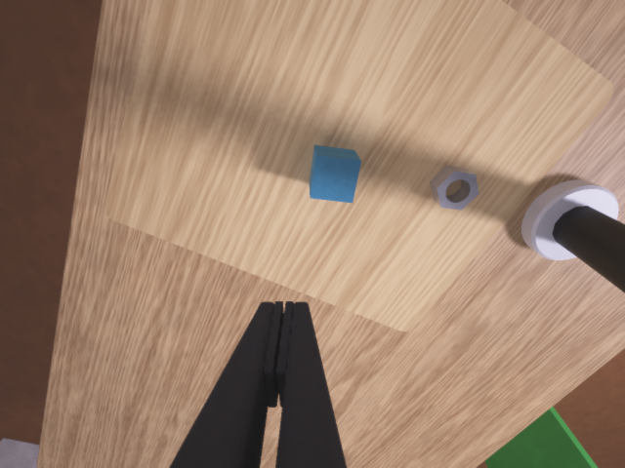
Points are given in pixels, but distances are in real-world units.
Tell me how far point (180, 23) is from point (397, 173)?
235 mm

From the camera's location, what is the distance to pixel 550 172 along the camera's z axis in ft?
1.105

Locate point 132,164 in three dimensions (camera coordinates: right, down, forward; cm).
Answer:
(-17.8, -6.9, 31.9)

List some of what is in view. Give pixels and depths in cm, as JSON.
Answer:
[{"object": "block", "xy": [334, 174], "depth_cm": 28.8}, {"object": "nut", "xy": [463, 192], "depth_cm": 33.3}]

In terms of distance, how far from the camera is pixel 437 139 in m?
0.317

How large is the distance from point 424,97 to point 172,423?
1.908 feet

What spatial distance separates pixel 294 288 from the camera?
396 millimetres

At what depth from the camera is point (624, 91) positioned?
0.990 feet

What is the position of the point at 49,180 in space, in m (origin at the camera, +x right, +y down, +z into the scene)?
(-0.966, -0.195, 1.184)

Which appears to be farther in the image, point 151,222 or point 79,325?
point 79,325

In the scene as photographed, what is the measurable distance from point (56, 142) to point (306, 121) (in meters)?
1.223

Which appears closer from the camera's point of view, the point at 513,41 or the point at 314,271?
the point at 513,41

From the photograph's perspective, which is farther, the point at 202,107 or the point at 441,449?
the point at 441,449

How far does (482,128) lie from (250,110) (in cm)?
22.4

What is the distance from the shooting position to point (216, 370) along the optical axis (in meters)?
0.460

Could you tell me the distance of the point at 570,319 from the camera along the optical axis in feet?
1.429

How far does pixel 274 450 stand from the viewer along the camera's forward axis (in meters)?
0.559

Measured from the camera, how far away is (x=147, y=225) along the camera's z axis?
35.1cm
